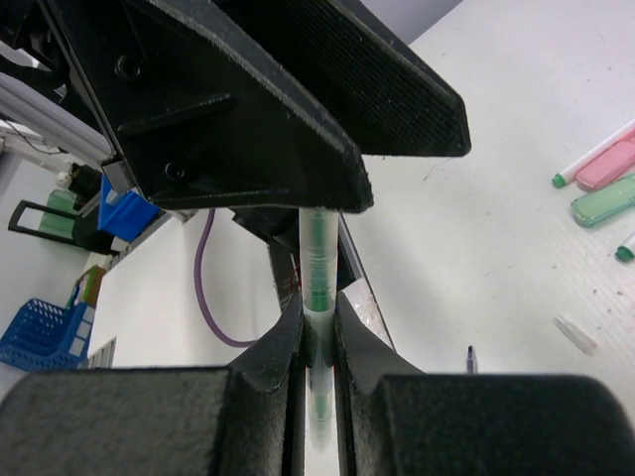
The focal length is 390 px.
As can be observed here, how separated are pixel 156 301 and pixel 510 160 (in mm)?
619

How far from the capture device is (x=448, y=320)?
1.209 feet

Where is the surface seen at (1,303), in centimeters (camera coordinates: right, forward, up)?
(-182.3, 216.9, -33.7)

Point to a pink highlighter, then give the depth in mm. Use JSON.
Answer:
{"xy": [610, 160], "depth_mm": 335}

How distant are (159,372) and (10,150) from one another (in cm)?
158.0

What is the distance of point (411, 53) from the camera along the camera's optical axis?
0.280 ft

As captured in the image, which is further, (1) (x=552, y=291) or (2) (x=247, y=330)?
(2) (x=247, y=330)

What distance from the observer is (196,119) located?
97 mm

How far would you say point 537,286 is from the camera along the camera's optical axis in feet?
1.10

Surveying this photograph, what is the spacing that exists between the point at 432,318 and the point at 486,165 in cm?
18.0

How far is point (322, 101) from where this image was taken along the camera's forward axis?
0.352ft

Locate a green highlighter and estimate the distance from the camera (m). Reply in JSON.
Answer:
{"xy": [604, 198], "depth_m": 0.324}

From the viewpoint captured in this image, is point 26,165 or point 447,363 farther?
point 26,165

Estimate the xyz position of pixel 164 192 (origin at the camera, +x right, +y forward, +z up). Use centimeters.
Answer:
(-4.9, 11.9, 1.6)

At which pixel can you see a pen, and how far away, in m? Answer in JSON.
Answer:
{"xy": [316, 249], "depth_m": 0.103}

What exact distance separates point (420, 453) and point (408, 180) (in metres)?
0.47

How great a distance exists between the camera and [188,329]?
0.61 metres

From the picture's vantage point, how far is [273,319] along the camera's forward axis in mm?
507

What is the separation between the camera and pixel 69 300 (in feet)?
7.76

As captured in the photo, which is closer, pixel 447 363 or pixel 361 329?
pixel 361 329
